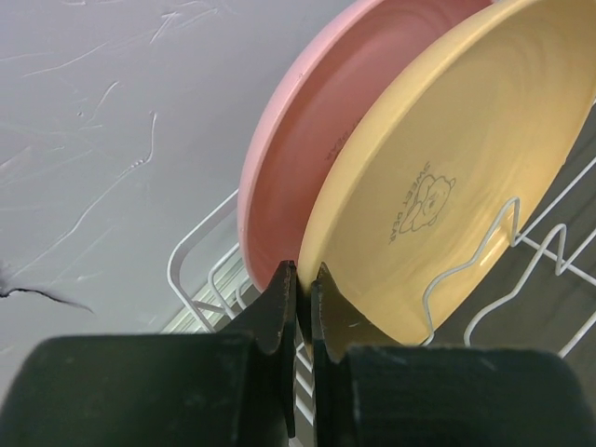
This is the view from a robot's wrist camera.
- range to point 574,74 (inches): 6.3
- point 344,281–point 574,74 distance (inches): 5.4
- depth of point 390,284 (inches): 7.3
- point 463,187 depth from viewpoint (inches): 7.0
- depth reading for point 344,281 (inches): 6.2
- straight-line distance point 46,110 to point 20,97 (inches): 0.5
- point 46,110 depth value (inches): 8.2
- point 20,97 observed depth (inches): 7.8
